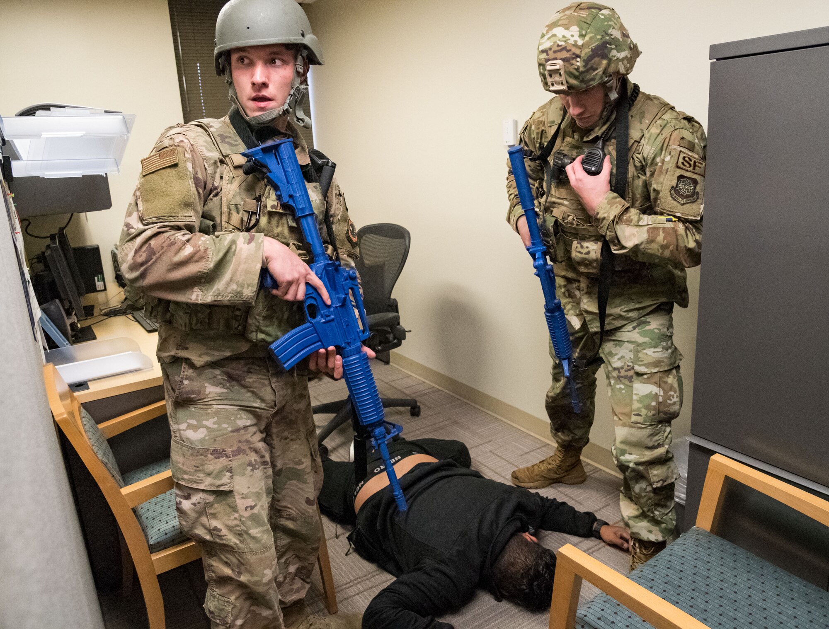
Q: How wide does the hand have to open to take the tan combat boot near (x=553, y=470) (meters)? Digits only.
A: 0.09
